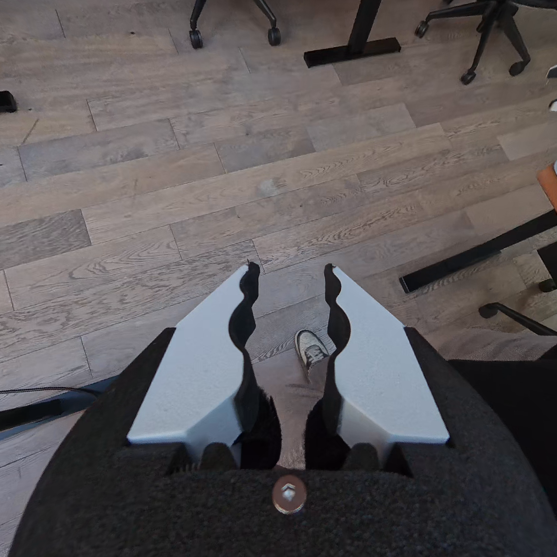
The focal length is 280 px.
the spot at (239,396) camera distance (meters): 0.07
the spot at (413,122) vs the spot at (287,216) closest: spot at (287,216)
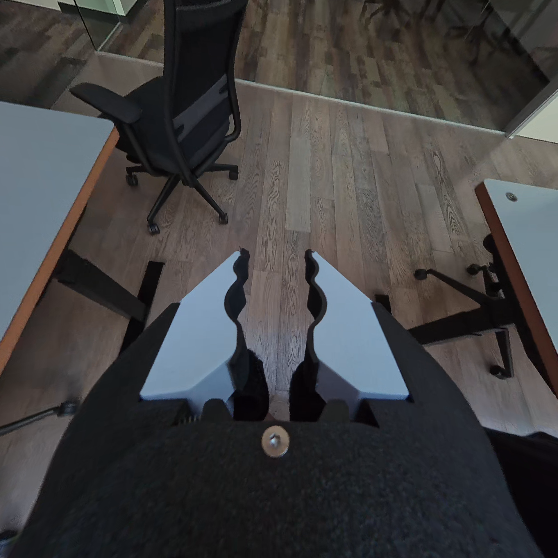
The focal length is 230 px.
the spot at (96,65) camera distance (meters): 1.87
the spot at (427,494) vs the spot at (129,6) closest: spot at (427,494)
